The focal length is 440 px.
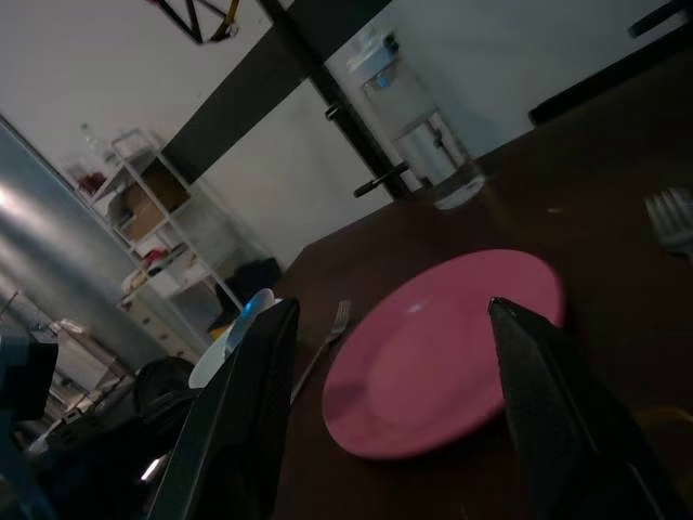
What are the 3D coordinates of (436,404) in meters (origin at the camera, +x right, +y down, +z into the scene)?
(0.058, 0.097, 0.283)

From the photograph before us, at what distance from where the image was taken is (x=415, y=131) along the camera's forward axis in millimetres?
519

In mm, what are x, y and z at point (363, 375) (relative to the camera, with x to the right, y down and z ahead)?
(14, 101, 364)

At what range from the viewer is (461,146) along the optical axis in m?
0.533

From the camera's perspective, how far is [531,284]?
0.303 metres

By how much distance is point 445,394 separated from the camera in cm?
28.4

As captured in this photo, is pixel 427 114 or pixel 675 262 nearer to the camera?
pixel 675 262

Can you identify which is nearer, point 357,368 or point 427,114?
point 357,368

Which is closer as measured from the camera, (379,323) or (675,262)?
(675,262)

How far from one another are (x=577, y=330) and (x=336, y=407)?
181 mm

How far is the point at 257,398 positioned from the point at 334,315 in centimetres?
46.3

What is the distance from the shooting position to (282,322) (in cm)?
9.4

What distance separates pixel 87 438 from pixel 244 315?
330mm

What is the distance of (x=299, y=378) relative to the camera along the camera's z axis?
45.3 centimetres

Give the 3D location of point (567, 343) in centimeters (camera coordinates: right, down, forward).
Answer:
(4.2, 1.7, 8.4)

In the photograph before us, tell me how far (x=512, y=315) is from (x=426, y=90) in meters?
0.469

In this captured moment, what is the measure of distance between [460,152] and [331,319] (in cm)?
25.1

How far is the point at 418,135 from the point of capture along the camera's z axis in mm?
521

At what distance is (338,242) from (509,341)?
27.51 inches

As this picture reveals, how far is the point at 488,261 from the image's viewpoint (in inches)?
14.13

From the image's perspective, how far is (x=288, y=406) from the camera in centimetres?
9.1

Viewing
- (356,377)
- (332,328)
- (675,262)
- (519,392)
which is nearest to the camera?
(519,392)

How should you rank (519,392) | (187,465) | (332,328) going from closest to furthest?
1. (187,465)
2. (519,392)
3. (332,328)
